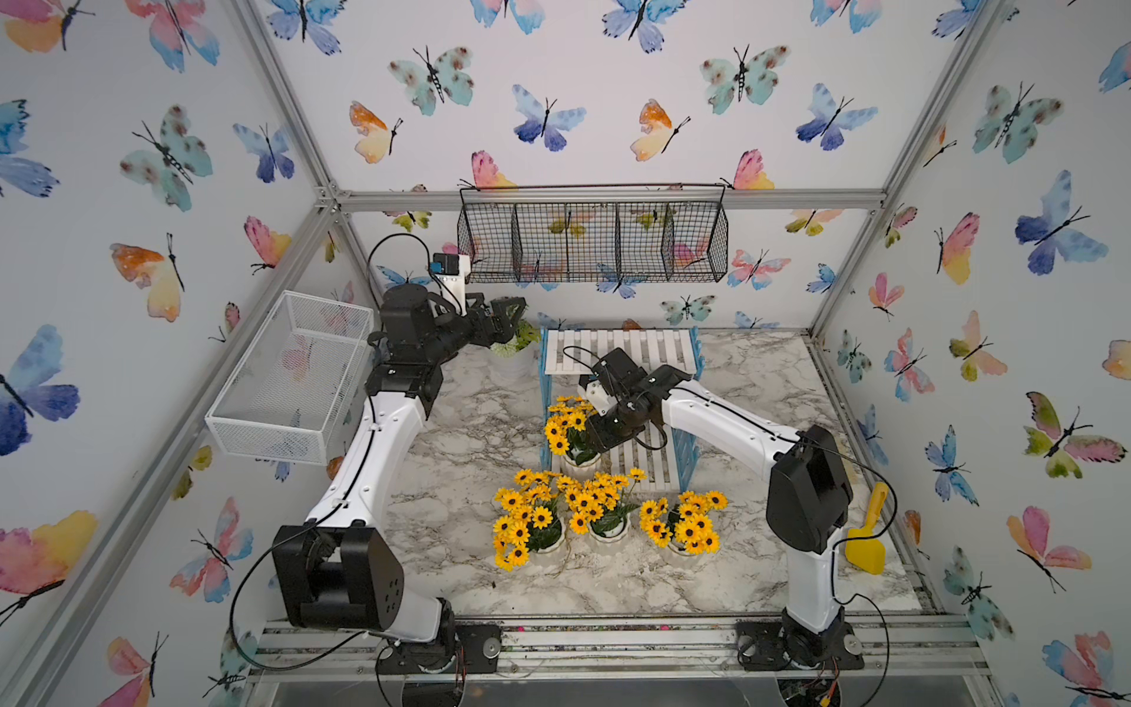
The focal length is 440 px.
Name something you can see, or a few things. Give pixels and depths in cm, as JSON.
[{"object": "aluminium base rail", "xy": [667, 644], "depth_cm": 76.6}]
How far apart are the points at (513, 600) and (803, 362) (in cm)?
91.4
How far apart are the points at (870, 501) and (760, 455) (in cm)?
56.9
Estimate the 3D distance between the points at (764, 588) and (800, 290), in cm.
75.3
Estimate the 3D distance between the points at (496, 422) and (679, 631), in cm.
57.4
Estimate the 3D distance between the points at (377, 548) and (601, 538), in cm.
45.8
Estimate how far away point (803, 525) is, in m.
0.503
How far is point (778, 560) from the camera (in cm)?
85.2
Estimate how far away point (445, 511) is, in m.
0.913
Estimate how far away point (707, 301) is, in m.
1.203
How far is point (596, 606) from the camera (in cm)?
80.2
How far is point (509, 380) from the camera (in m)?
1.129
